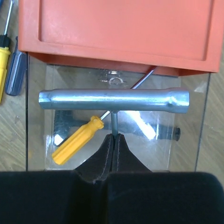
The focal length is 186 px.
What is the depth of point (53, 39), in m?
0.136
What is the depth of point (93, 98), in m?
0.123
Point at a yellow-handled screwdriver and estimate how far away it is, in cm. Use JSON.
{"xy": [77, 139], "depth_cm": 20.1}
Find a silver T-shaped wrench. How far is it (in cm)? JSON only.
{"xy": [113, 100], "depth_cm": 12.2}
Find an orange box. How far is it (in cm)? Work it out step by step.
Position in the image: (122, 28)
Edge pixels: (18, 38), (223, 38)
Apparent span = 223 - 18 = 205 px
Real span ≈ 16.1 cm
Distance from the camera = focal length · real span / apparent span = 186 · 16.1 / 205 = 14.6 cm
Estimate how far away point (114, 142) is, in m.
0.124
